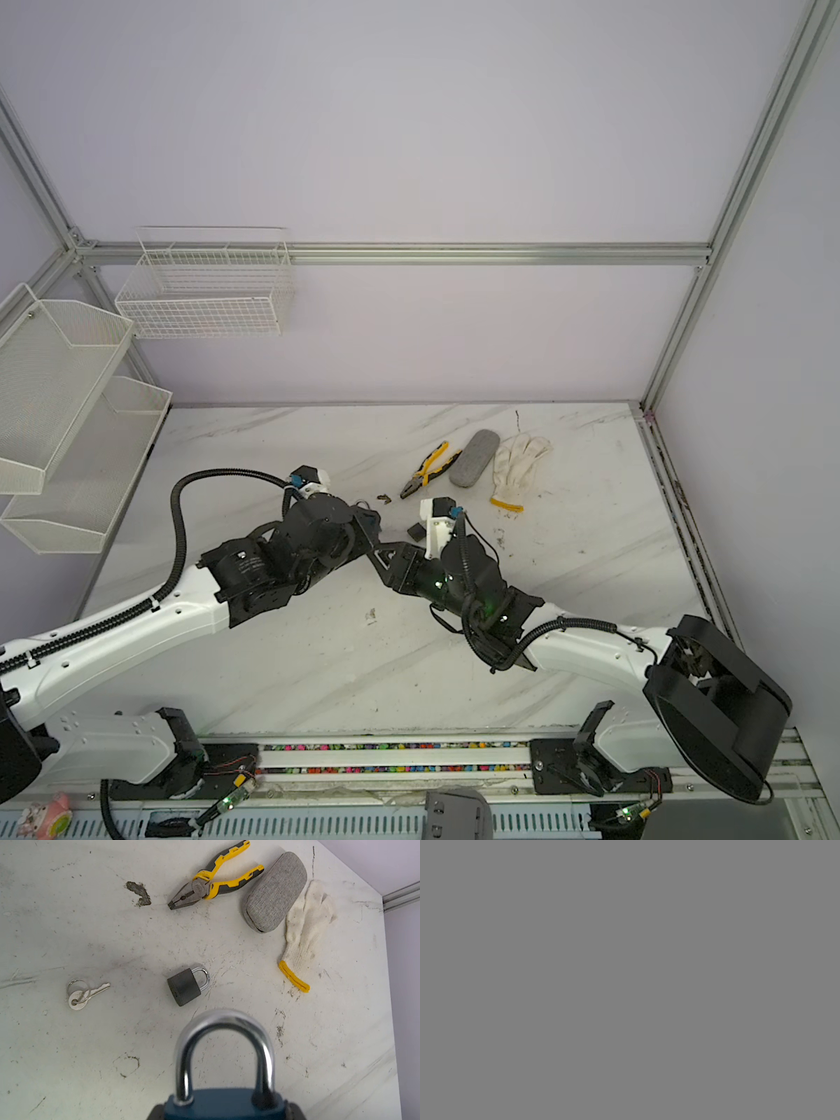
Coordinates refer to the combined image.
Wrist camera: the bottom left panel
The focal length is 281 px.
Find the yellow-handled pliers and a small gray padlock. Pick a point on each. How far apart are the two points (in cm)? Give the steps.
Yellow-handled pliers: pixel (209, 873), depth: about 35.9 cm
Small gray padlock: pixel (187, 983), depth: about 31.2 cm
Gap across the image: about 13.1 cm
Depth gap = 35.9 - 31.2 = 4.7 cm
Straight-line distance = sqrt(gap across the image^2 + depth gap^2) = sqrt(13.1^2 + 4.7^2) = 13.9 cm
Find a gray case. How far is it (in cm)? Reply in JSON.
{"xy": [274, 892], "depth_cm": 39.7}
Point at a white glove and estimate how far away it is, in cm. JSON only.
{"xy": [307, 923], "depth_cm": 47.0}
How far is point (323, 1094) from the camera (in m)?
0.42
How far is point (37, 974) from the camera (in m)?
0.24
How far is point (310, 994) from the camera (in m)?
0.46
